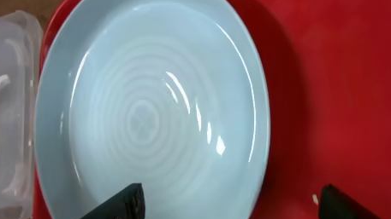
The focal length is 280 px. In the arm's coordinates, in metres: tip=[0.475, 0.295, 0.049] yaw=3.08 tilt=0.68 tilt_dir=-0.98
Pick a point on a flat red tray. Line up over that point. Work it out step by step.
Flat red tray: pixel (388, 71)
Going straight down, the gripper lands at: (277, 172)
Error right in the image ≈ 0.051 m
Error up in the image ≈ 0.048 m
Image right, in the arm's axes = (cos(yaw), sin(yaw)) = (cos(3.08), sin(3.08)) = (-0.998, 0.062)
Image up, in the arm's axes = (-sin(yaw), cos(yaw)) = (-0.062, -0.998)
Move = error right * image right + error up * image up = 0.051 * (-0.998, 0.062) + 0.048 * (-0.062, -0.998) = (-0.054, -0.045) m
New position = tip + move = (0.475, 0.295) + (-0.054, -0.045) = (0.421, 0.250) m
Distance to move = sqrt((-0.054)^2 + (-0.045)^2) = 0.070 m
Lined up before the move (within 0.02 m)? 0.070 >= 0.02, so no
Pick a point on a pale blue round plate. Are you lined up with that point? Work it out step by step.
Pale blue round plate: pixel (148, 106)
Going straight down, the gripper lands at: (277, 172)
Error right in the image ≈ -0.087 m
Error up in the image ≈ 0.036 m
Image right, in the arm's axes = (cos(yaw), sin(yaw)) = (cos(3.08), sin(3.08)) = (-0.998, 0.062)
Image up, in the arm's axes = (-sin(yaw), cos(yaw)) = (-0.062, -0.998)
Move = error right * image right + error up * image up = -0.087 * (-0.998, 0.062) + 0.036 * (-0.062, -0.998) = (0.085, -0.041) m
New position = tip + move = (0.475, 0.295) + (0.085, -0.041) = (0.560, 0.254) m
Distance to move = sqrt(0.085^2 + (-0.041)^2) = 0.094 m
Lined up (within 0.02 m)? 0.094 >= 0.02, so no
